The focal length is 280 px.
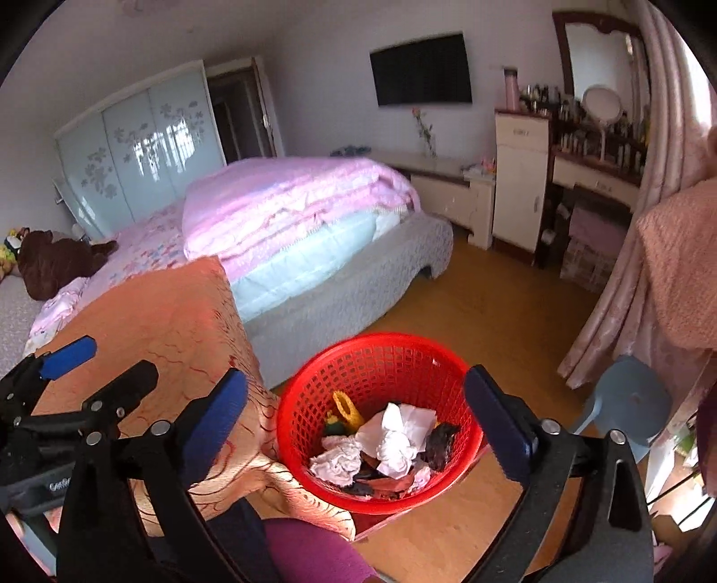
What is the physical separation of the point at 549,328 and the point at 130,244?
2275 mm

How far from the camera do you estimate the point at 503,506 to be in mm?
493

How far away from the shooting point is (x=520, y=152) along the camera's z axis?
991mm

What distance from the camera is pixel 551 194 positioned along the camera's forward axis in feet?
3.484

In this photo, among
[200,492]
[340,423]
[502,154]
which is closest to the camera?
[200,492]

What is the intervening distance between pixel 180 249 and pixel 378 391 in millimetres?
982

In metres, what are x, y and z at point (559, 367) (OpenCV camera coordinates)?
(0.665, 0.234, 0.699)

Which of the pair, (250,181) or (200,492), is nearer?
(200,492)

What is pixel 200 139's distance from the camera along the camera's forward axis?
109.31 inches

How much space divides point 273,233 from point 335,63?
7.924 feet

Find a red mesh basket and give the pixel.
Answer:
(376, 358)

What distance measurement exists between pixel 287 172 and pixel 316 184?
0.300 meters

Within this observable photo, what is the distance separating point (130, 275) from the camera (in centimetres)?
86.6

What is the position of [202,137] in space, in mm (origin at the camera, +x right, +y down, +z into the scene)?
(-2023, -2066, 2782)

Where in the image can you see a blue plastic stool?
[627, 399]

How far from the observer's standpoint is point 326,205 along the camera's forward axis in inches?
36.10

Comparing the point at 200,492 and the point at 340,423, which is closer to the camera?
the point at 200,492

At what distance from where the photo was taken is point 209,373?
0.249 meters

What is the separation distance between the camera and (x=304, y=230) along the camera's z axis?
34.84 inches
